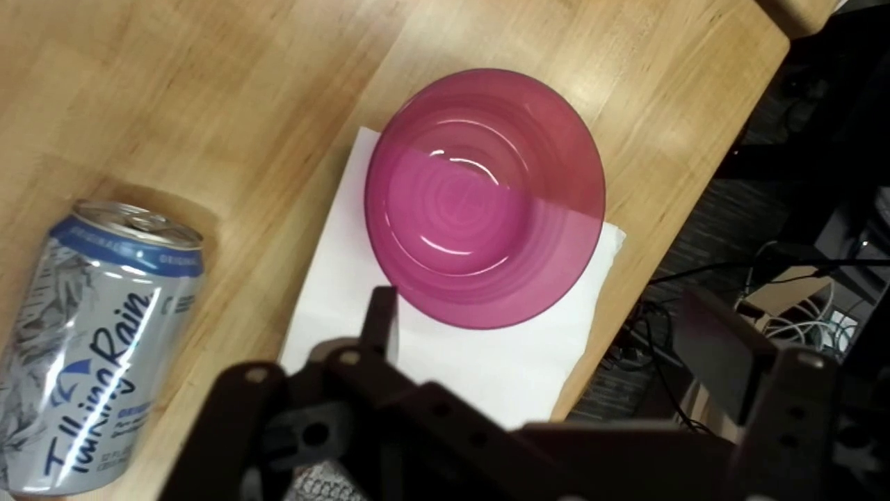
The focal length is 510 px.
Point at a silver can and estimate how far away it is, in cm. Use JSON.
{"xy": [115, 280], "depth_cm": 20.3}
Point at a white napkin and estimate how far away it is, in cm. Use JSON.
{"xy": [505, 367], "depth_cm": 29.7}
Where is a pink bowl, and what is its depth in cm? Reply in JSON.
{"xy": [487, 185], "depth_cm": 27.2}
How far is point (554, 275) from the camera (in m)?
0.278
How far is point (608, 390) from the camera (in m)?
1.523
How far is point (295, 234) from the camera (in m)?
0.283
